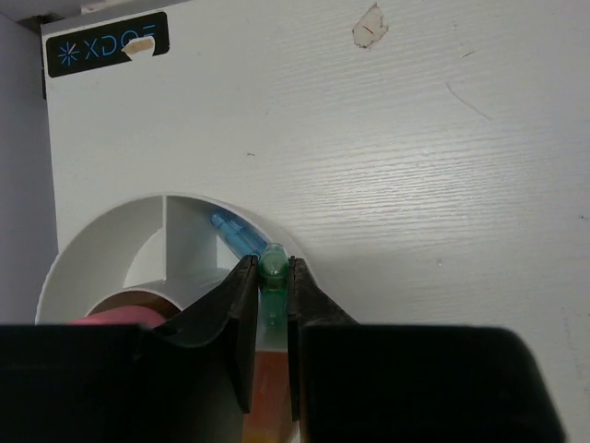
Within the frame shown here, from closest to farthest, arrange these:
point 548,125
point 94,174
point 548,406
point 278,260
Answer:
point 548,406 → point 278,260 → point 548,125 → point 94,174

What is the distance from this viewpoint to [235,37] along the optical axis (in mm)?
276

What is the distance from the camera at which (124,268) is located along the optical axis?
248 millimetres

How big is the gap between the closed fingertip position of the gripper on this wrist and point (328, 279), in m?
0.12

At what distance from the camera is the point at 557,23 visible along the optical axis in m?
0.23

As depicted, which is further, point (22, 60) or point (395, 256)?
point (22, 60)

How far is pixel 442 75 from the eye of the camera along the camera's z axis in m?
0.25

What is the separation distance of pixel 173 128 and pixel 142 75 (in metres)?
0.05

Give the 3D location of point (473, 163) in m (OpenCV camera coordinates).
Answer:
(0.125, -0.041, 0.242)

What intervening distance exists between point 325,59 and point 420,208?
0.416 ft

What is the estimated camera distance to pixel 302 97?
26.5cm

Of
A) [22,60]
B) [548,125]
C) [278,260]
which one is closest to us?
[278,260]

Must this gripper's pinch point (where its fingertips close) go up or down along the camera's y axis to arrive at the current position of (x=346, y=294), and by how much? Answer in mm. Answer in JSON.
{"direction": "down", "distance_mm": 32}

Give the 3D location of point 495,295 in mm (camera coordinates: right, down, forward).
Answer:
(137, 47, 238)

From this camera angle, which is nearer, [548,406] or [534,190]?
[548,406]

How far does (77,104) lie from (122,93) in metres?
0.04

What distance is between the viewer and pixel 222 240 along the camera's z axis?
25.8cm

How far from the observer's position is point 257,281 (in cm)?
13.4

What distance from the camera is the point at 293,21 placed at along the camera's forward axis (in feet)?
0.88

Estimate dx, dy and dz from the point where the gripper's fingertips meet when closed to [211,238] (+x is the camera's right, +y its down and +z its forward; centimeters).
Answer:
(-4.7, -0.7, 10.1)

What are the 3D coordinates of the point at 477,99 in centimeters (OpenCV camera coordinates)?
(12.9, -8.5, 24.3)

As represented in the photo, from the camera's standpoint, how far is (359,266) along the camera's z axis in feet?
0.83

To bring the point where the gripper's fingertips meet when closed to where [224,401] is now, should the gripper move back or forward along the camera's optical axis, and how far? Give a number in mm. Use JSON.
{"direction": "back", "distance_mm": 79}

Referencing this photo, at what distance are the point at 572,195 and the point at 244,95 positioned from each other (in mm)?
234

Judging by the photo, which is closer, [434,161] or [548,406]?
[548,406]

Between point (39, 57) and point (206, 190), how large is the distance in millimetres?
233

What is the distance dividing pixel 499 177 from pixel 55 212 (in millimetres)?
366
